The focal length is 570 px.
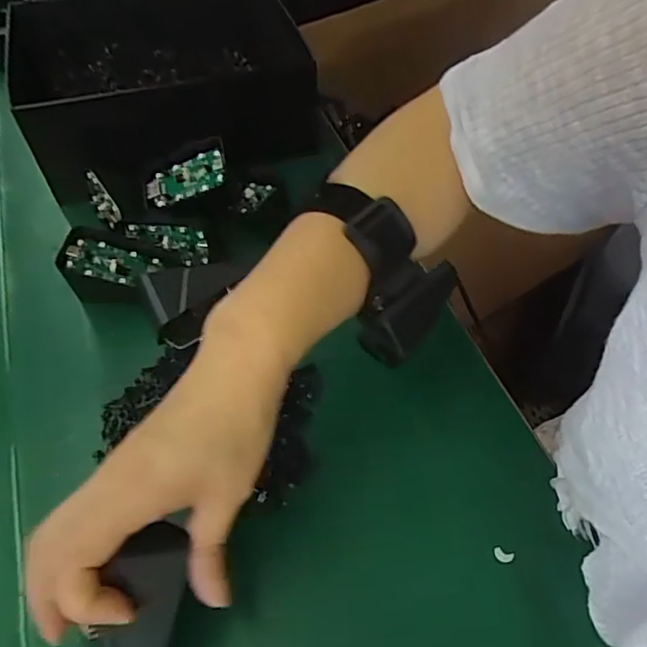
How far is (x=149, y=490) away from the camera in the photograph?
241 mm

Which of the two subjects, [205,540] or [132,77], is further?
[132,77]

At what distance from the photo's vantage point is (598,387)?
8.61 inches

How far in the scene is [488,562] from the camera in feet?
0.984

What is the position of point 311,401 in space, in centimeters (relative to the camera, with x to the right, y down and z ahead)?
(-0.7, 5.1, 36.5)

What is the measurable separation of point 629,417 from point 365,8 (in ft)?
2.773

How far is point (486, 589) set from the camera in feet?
0.956

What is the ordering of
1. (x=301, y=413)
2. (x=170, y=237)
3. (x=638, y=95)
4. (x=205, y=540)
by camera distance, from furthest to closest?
(x=170, y=237) → (x=301, y=413) → (x=205, y=540) → (x=638, y=95)

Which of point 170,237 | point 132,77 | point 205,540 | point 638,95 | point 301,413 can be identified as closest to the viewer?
point 638,95

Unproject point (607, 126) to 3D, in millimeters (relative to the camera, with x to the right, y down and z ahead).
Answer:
(123, -85, 241)

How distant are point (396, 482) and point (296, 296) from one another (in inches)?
5.36

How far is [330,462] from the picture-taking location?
13.52 inches

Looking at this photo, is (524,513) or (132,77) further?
(132,77)

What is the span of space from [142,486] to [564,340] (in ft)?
2.290

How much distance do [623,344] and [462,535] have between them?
0.157 metres

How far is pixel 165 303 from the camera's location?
368 mm

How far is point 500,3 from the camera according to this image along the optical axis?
917 millimetres

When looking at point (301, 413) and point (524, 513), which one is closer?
point (524, 513)

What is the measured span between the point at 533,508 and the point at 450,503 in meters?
0.047

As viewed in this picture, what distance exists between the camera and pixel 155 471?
9.61 inches

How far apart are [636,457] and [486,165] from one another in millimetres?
176

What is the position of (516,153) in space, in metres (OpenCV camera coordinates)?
(0.099, -0.087, 0.289)

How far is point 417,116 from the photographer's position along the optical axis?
334 millimetres
